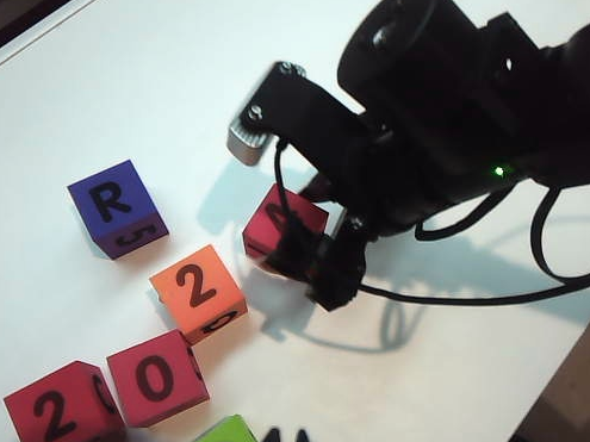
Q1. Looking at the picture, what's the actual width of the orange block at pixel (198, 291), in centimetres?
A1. 4.9 centimetres

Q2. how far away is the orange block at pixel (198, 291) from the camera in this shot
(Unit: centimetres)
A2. 39.6 centimetres

